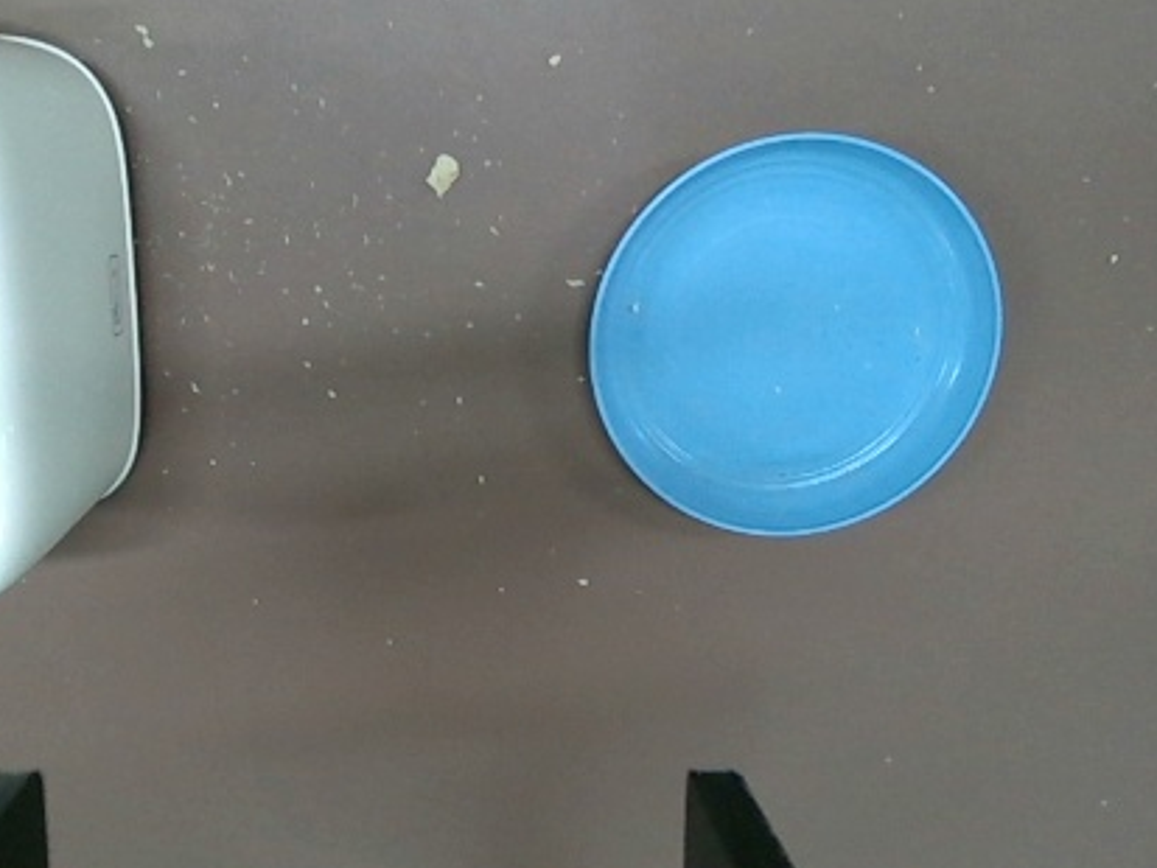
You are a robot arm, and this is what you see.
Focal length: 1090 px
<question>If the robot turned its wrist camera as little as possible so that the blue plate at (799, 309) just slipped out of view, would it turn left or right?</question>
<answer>left</answer>
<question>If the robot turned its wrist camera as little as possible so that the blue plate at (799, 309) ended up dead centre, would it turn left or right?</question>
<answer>right</answer>
